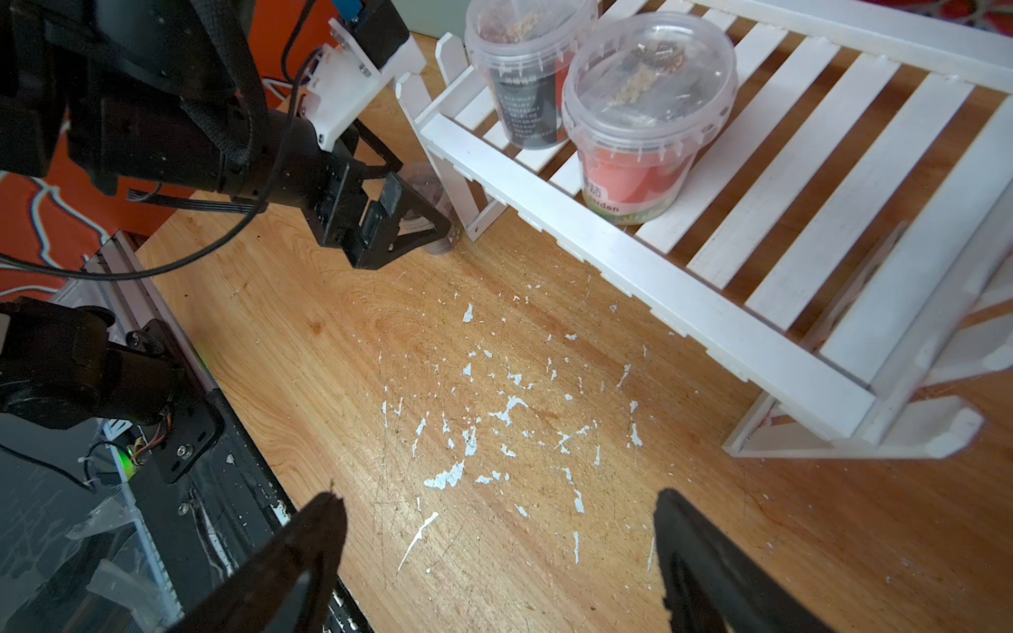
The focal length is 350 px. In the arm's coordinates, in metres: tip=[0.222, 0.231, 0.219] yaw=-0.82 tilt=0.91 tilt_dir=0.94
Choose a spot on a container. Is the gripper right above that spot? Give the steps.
Container: at (652, 82)
Where the gripper would land: (557, 491)
Error right in the picture ≈ 0.065 m
Error up in the picture ≈ 0.154 m
Picture right, in the arm's axes = (cos(yaw), sin(yaw)) = (cos(-0.82), sin(-0.82)) = (0.682, -0.731)
Picture up, in the arm's axes = (-sin(yaw), cos(yaw)) = (0.731, 0.682)
Move = error right × picture right + error up × picture up = 0.065 × (0.682, -0.731) + 0.154 × (0.731, 0.682) = (0.157, 0.058) m
New position = tip + move = (0.222, 0.231) + (0.157, 0.058) = (0.379, 0.289) m
Length of the move = √(0.157² + 0.058²) = 0.167 m
Lined up (within 0.02 m)? 0.167 ≥ 0.02, so no
